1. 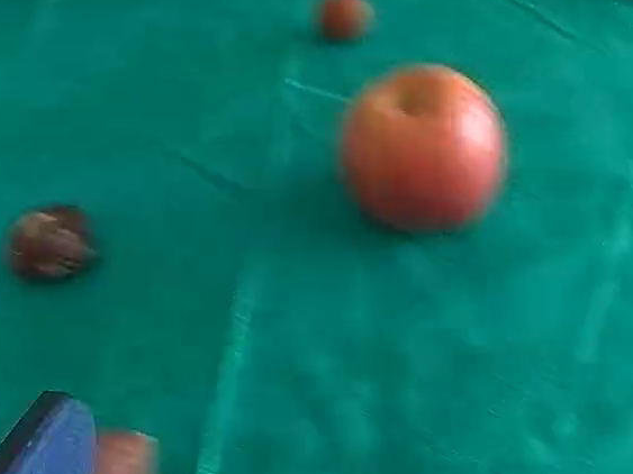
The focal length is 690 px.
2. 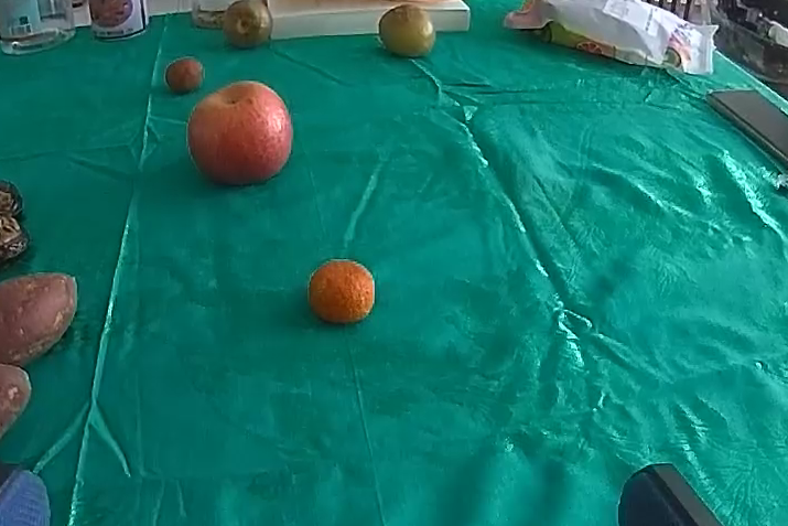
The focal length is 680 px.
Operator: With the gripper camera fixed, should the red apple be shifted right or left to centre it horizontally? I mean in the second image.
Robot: Right.
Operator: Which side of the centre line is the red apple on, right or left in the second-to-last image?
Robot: Right.
